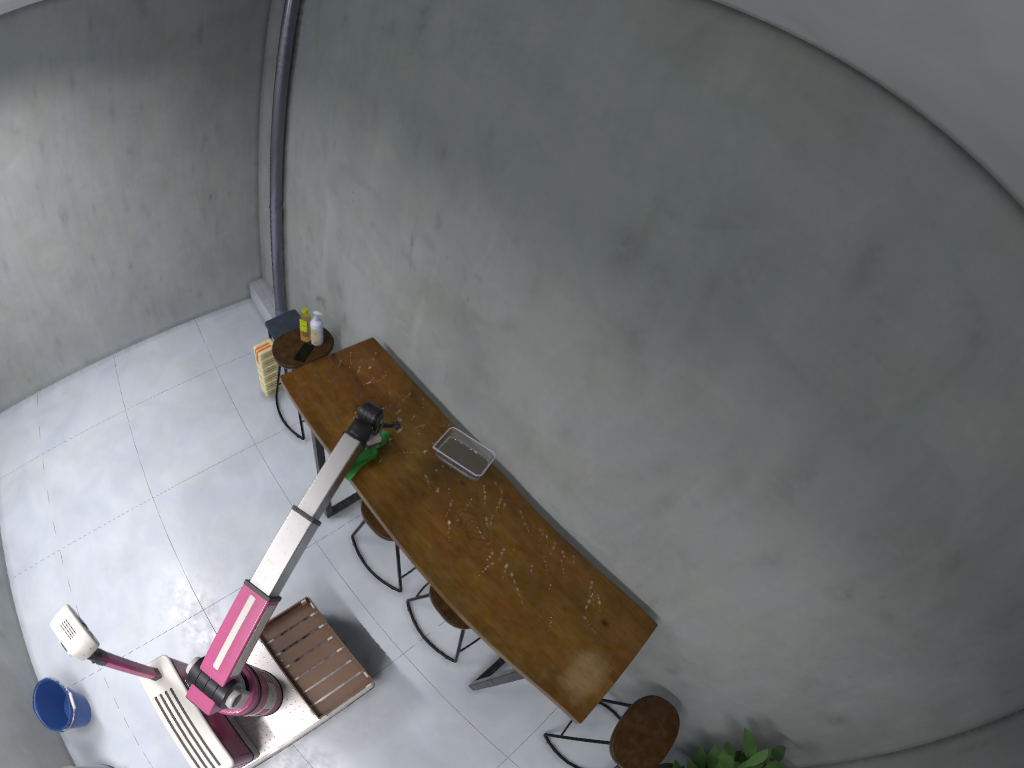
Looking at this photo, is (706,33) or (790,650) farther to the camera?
(790,650)

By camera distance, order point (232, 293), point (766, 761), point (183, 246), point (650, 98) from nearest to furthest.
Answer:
point (650, 98) → point (766, 761) → point (183, 246) → point (232, 293)

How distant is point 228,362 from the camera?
2.83 meters

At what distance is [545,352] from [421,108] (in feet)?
3.22

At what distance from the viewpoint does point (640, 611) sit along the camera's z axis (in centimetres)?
146.3

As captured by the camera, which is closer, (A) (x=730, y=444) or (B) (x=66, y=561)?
(A) (x=730, y=444)

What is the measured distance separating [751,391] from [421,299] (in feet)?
4.27

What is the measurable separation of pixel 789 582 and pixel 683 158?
122.1 cm

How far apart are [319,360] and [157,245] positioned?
6.511ft

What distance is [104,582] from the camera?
152.5 cm

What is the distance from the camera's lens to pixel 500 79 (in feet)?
3.50

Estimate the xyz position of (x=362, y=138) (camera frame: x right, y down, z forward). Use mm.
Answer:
(-648, -1065, 1612)

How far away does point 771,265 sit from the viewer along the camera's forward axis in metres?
0.81

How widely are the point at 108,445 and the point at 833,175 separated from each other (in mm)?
3753

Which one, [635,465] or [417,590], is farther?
[417,590]

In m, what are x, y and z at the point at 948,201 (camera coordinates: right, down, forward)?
(0.834, -0.349, 0.479)

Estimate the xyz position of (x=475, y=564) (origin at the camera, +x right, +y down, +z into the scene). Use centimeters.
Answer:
(-12.8, 63.3, 144.0)

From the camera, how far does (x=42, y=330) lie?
5.972ft

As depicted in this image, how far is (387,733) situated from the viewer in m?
1.62

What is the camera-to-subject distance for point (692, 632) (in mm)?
1415

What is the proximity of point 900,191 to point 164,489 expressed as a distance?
342.8cm

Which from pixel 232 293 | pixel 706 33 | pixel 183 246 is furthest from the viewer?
pixel 232 293

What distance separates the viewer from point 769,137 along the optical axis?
27.41 inches
